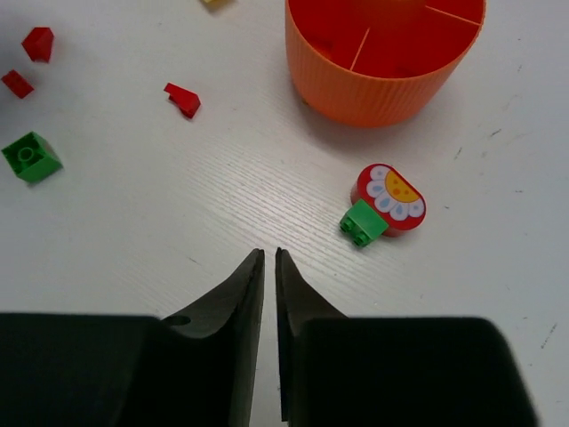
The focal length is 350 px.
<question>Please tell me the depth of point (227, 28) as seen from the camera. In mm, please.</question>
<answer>360</answer>
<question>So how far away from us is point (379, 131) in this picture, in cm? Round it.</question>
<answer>33</answer>
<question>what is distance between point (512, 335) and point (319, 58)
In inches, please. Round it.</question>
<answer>11</answer>
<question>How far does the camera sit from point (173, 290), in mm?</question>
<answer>299</answer>
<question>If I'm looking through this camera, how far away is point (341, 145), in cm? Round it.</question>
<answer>33</answer>
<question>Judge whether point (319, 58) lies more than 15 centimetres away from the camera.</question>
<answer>yes</answer>
